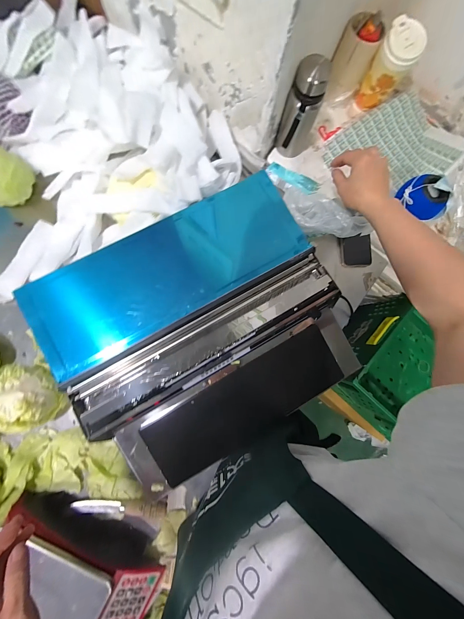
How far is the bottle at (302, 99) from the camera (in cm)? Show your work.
Edge pixels: (320, 54), (285, 156)
Actual size ≈ 24.1 cm
Size in the image = √((320 - 285)² + (156 - 54)²) = 108 px
Focal length ≈ 230 px
Depth = focal length · actual size / size in the image = 230 · 24.1 / 108 = 51.3 cm
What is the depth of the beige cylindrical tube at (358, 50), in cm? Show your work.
Edge pixels: (373, 12), (333, 99)
Actual size ≈ 23.3 cm
Size in the image = √((373 - 333)² + (99 - 12)²) = 96 px
Depth = focal length · actual size / size in the image = 230 · 23.3 / 96 = 55.8 cm
